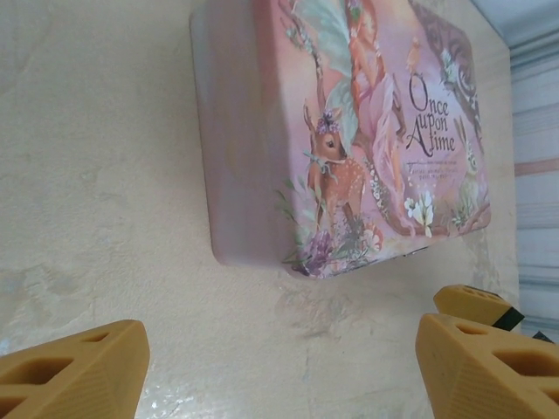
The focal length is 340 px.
the spot at (x=240, y=226) depth estimate (centimetres): 19
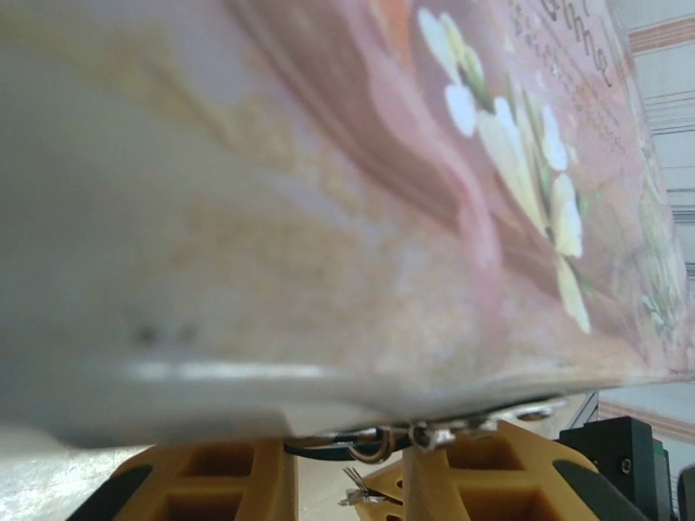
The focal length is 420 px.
the spot at (x=643, y=25) depth estimate (centimetres): 54
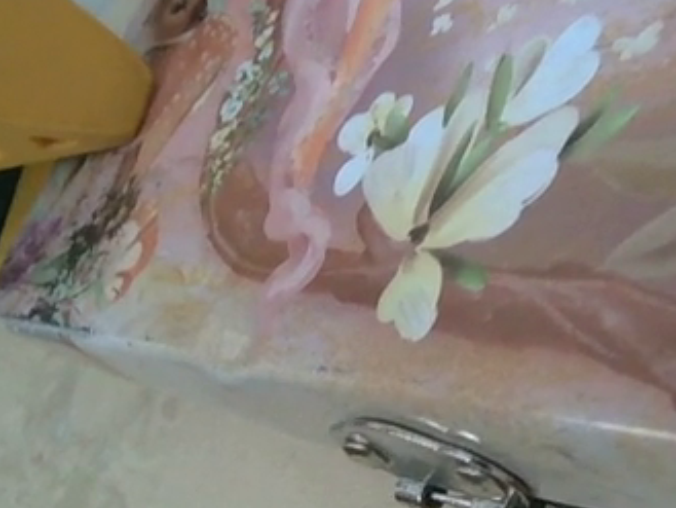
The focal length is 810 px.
the spot at (x=444, y=274) depth estimate (centimetres): 7
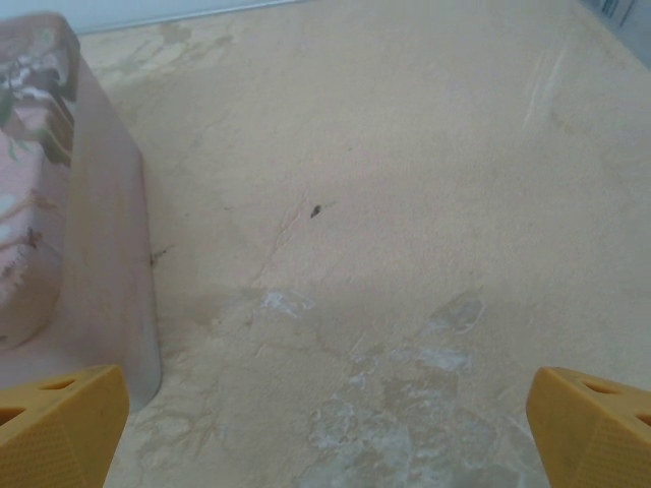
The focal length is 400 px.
the spot at (x=624, y=431) depth estimate (centimetres): 7
